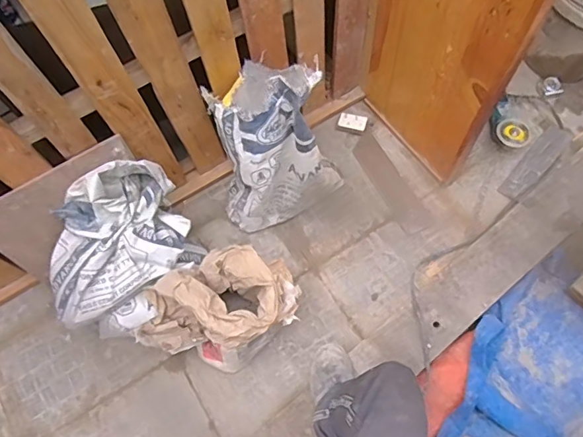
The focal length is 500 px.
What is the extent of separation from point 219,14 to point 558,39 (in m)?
1.06

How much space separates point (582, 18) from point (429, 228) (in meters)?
0.72

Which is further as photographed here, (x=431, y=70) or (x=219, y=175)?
(x=219, y=175)

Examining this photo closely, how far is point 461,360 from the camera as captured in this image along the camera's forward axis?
1.25m

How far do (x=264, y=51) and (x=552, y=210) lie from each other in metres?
0.89

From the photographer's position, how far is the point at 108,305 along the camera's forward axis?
118.1 cm

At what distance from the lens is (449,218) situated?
57.71 inches

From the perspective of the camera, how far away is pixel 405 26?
1.24 meters

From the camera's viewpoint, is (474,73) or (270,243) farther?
(270,243)

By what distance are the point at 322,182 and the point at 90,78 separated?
2.021 ft

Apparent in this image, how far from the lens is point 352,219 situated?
1.49 m

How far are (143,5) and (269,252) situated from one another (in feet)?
2.51

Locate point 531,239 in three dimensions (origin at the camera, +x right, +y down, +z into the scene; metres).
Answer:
(0.651, 0.056, 1.348)

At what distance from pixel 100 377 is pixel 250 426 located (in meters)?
0.42

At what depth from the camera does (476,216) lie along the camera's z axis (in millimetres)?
1469

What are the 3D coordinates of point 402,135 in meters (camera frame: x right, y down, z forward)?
(0.345, -0.257, 1.543)

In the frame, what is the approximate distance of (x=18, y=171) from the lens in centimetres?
108.4

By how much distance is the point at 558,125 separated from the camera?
159.1 centimetres

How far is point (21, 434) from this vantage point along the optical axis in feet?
4.17

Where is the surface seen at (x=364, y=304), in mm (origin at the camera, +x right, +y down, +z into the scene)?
(204, 241, 1394)

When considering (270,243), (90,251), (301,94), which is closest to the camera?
(301,94)

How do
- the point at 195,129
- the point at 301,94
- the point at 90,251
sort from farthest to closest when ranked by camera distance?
the point at 195,129 → the point at 90,251 → the point at 301,94

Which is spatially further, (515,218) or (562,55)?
(562,55)
